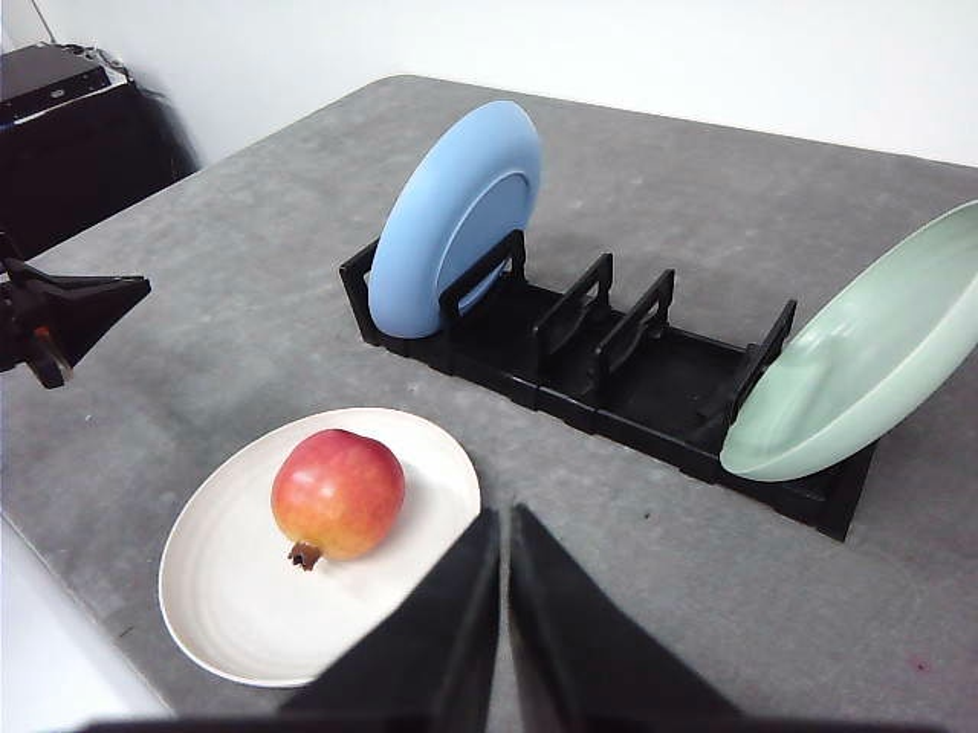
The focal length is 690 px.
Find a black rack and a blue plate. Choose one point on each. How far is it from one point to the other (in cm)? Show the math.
Black rack: at (644, 382), depth ~ 51.7 cm
Blue plate: at (469, 191), depth ~ 46.7 cm
Gap in the image plane ~ 18.3 cm
Depth gap = 51.7 - 46.7 = 5.0 cm
Distance = sqrt(gap in the image plane**2 + depth gap**2) = sqrt(18.3**2 + 5.0**2) = 19.0 cm
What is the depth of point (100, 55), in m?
1.66
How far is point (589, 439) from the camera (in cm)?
49.3
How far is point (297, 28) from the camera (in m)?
1.19
